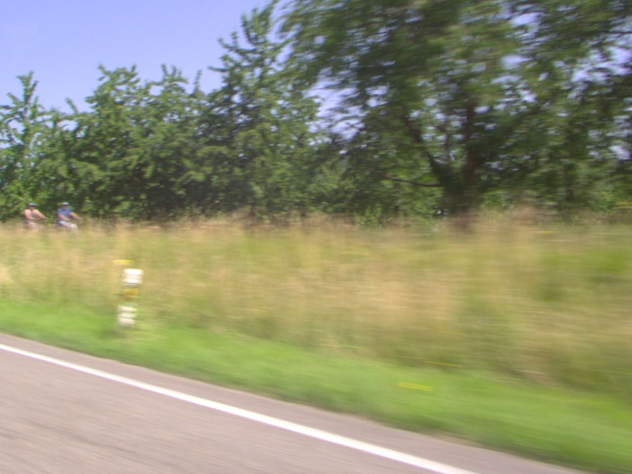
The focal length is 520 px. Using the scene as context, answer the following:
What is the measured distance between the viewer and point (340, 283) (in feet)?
27.2

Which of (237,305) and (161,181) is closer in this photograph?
(237,305)

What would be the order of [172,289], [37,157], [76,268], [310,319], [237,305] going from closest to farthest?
[310,319] → [237,305] → [172,289] → [76,268] → [37,157]

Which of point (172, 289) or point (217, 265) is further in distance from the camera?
point (172, 289)

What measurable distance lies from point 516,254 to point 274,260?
142 inches

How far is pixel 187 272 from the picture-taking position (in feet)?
27.7

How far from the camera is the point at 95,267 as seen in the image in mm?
10095

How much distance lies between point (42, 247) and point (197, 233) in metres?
4.63

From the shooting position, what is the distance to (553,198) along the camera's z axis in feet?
68.0

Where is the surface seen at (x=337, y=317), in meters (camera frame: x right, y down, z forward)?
(0.27, 1.05, 7.18)

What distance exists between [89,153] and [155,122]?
343 centimetres

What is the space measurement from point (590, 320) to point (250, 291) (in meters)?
4.57

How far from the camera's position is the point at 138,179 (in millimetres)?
23461

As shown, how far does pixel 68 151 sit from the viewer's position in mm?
22650

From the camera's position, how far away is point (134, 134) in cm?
2424

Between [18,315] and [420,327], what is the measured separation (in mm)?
6597

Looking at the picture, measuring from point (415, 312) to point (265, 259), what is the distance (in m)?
2.91

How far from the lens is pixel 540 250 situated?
24.4 ft

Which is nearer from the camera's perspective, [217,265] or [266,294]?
[266,294]

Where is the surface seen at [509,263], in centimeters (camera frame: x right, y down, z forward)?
(256, 34, 740)

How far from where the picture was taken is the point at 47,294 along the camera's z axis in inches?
418

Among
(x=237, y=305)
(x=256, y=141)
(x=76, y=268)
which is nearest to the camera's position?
(x=237, y=305)

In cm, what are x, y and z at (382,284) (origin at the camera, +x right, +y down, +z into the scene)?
(92, 64, 756)
